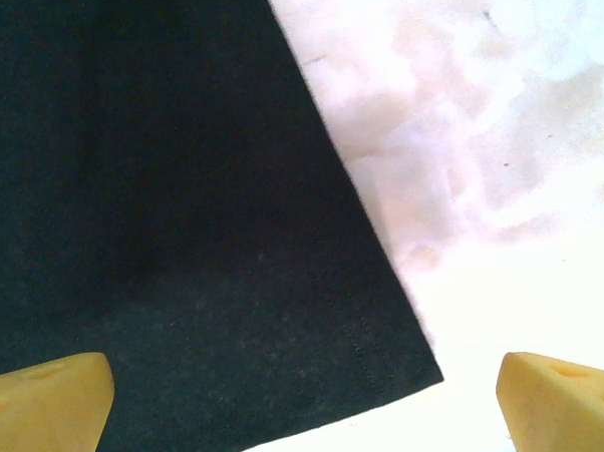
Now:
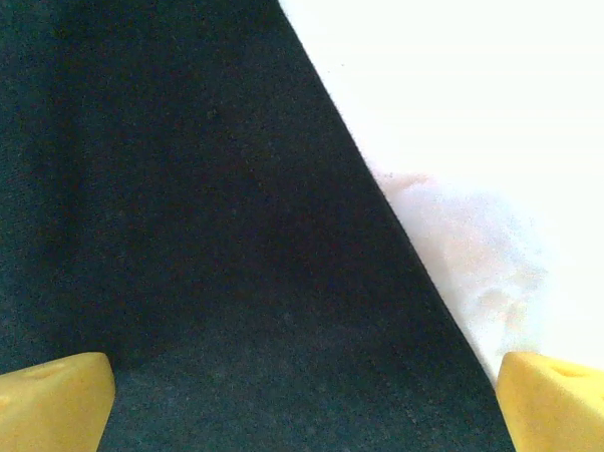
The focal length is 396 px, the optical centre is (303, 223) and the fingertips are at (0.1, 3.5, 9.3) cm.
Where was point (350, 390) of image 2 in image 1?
[307, 319]
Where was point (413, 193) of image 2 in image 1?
[368, 160]
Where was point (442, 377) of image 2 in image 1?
[381, 312]
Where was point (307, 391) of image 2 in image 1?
[273, 320]
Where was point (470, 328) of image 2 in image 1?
[403, 273]
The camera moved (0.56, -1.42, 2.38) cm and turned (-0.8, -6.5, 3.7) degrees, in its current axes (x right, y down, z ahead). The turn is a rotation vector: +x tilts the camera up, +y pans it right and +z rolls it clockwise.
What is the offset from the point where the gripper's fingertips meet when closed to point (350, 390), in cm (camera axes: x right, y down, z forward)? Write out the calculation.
Match in image 1: (307, 319)
Lens distortion: small
Without the rotation = (307, 319) rotated by (0.8, 6.5, -3.7) degrees = (358, 312)
Disparity in y = 312 - 390 = -78 px
Pixels from centre = 312 - 223 = 89 px
Depth = (focal length · move down - pixels from centre · move ahead) / disparity = (396 · (-1.42) - 89 · 2.38) / (-78) = (-562.32 - 211.82) / (-78) = -774.14 / (-78) = 9.9 cm
Right of the camera = (x - centre x) · depth / focal length = (350 - 303) · 9.9 / 396 = 1.2 cm
Down from the camera = (y - centre y) · depth / focal length = (390 - 223) · 9.9 / 396 = 4.2 cm
Offset = (right, down, depth) - fingertips = (1.2, 4.2, 9.9) - (0.1, 3.5, 9.3) = (1.1, 0.7, 0.6) cm
Is that point where the fingertips would close? yes
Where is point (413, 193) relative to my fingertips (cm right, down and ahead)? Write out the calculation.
Match in image 1: (368, 160)
Lens distortion: small
Without the rotation = (368, 160) rotated by (0.8, 6.5, -3.7) degrees = (411, 147)
Disparity in y = 147 - 193 = -46 px
Pixels from centre = 147 - 223 = -76 px
Depth = (focal length · move down - pixels from centre · move ahead) / disparity = (396 · (-1.42) - (-76) · 2.38) / (-46) = (-562.32 - (-180.88)) / (-46) = -381.44 / (-46) = 8.3 cm
Right of the camera = (x - centre x) · depth / focal length = (413 - 303) · 8.3 / 396 = 2.3 cm
Down from the camera = (y - centre y) · depth / focal length = (193 - 223) · 8.3 / 396 = -0.6 cm
Offset = (right, down, depth) - fingertips = (2.3, -0.6, 8.3) - (0.1, 3.5, 9.3) = (2.2, -4.1, -1.0) cm
Is that point where the fingertips would close? no
